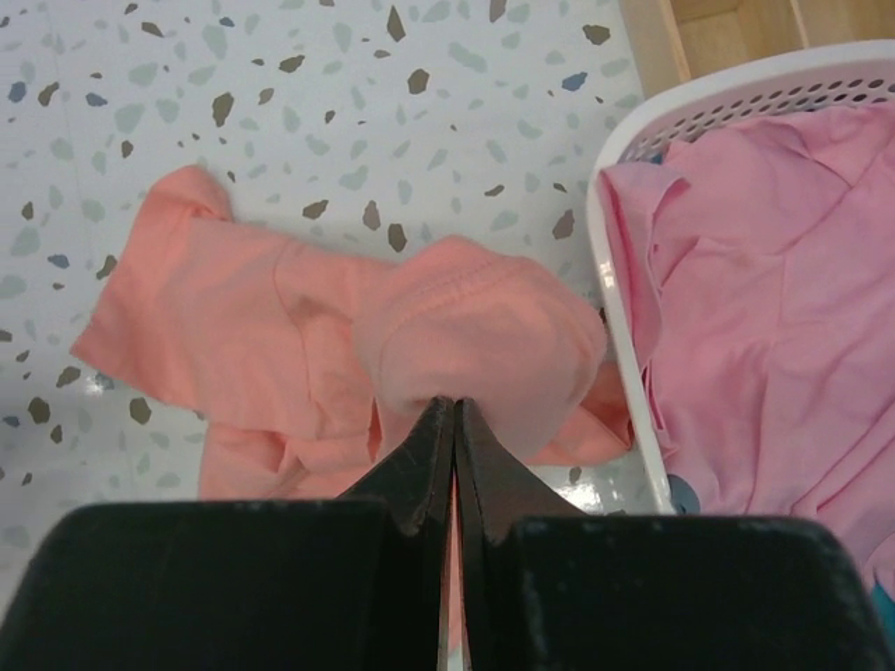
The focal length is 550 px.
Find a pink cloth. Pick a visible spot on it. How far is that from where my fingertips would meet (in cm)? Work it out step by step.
Where the fingertips would meet: pixel (453, 410), depth ≈ 14.9 cm
Pink cloth: pixel (312, 352), depth ≈ 32.1 cm
Forward = object depth - fingertip depth = 32.1 - 14.9 = 17.2 cm
Right of the fingertips ≈ -8.4 cm
Down from the fingertips ≈ -1.3 cm
Distance = √(forward² + right² + down²) = √(17.2² + (-8.4)² + (-1.3)²) = 19.2 cm
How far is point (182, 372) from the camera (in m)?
0.364
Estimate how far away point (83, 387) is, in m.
0.380
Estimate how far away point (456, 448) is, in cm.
11.1
